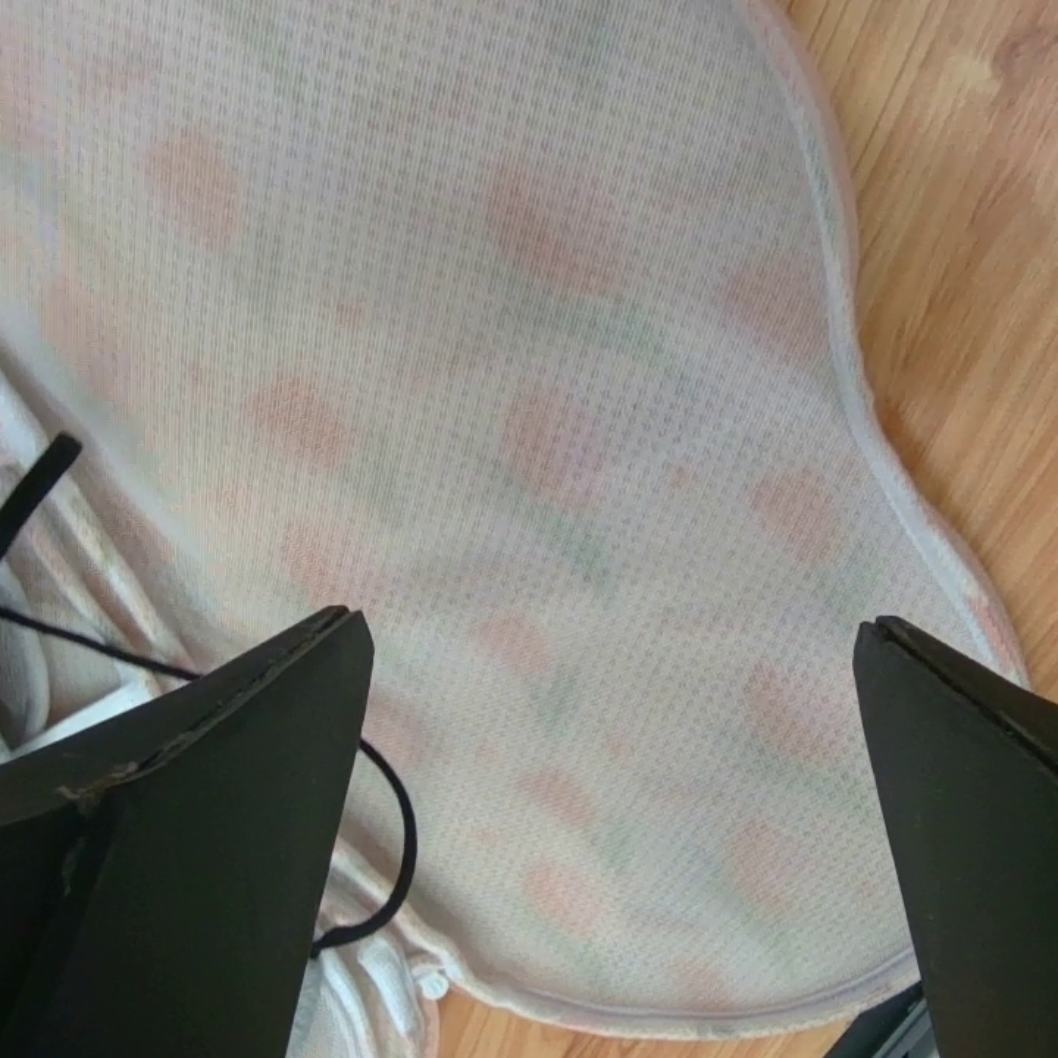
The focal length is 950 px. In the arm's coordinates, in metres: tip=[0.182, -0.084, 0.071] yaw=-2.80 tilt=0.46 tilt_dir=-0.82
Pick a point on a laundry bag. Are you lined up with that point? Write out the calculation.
Laundry bag: at (391, 254)
Going straight down, the gripper lands at: (665, 479)
Gap right in the picture ≈ -0.057 m
Gap up in the picture ≈ 0.047 m
Picture right, in the arm's axes = (cos(yaw), sin(yaw)) = (cos(-2.80), sin(-2.80)) = (-0.942, -0.335)
Picture up, in the arm's axes = (-sin(yaw), cos(yaw)) = (0.335, -0.942)
Move = gap right · picture right + gap up · picture up = -0.057 · (-0.942, -0.335) + 0.047 · (0.335, -0.942) = (0.069, -0.025) m
Target = tip + move = (0.182, -0.084) + (0.069, -0.025) = (0.251, -0.109) m
Distance to move = √(0.069² + (-0.025)²) = 0.073 m
Lined up (within 0.02 m)? 0.073 ≥ 0.02, so no
